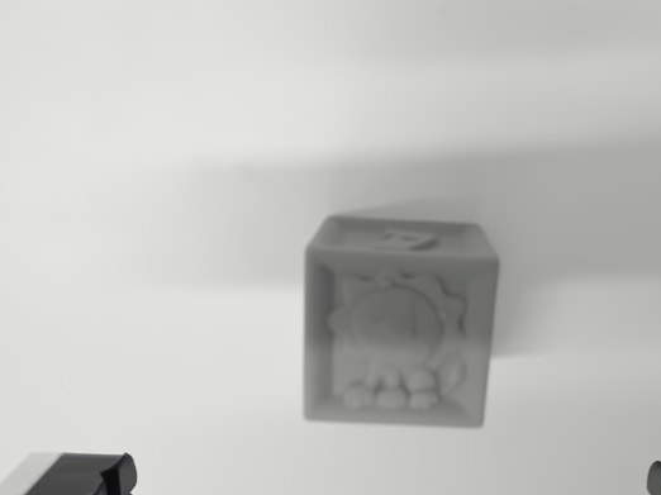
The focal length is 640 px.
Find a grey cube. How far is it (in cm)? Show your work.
Pixel: (399, 291)
Endpoints: (305, 316), (491, 326)
Span in pixels = √((491 - 305)² + (326 - 316)²) = 186 px
Physical span ≈ 5.4 cm
Depth = focal length × physical span / span in pixels = 640 × 5.4 / 186 = 18.6 cm
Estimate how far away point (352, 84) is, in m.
0.216
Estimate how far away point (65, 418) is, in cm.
25.3
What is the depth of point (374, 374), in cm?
19.1
